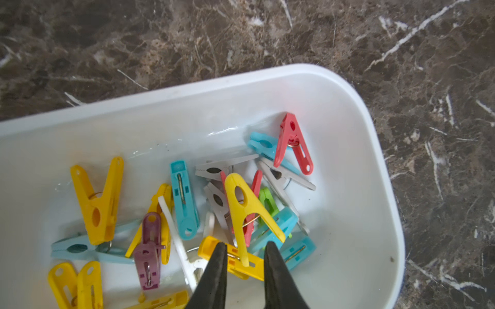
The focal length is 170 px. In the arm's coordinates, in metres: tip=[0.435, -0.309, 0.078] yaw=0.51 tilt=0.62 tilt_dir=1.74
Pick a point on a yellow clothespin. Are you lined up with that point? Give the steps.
Yellow clothespin: at (250, 211)
Spot straight below the gripper: (236, 236)
Gap right in the image ≈ 0.009 m
Gap up in the image ≈ 0.017 m
Image right, in the arm's axes = (cos(yaw), sin(yaw)) = (cos(0.51), sin(0.51)) = (0.873, 0.488)
Image up, in the arm's axes = (-sin(yaw), cos(yaw)) = (-0.488, 0.873)
Move = gap right × image right + gap up × image up = 0.009 × (0.873, 0.488) + 0.017 × (-0.488, 0.873) = (0.000, 0.019) m
Target = tip + move = (0.435, -0.309) + (0.000, 0.019) = (0.435, -0.290) m
Distance to move = √(0.000² + 0.019²) = 0.019 m
Lined up (within 0.02 m)? 0.019 < 0.02, so yes
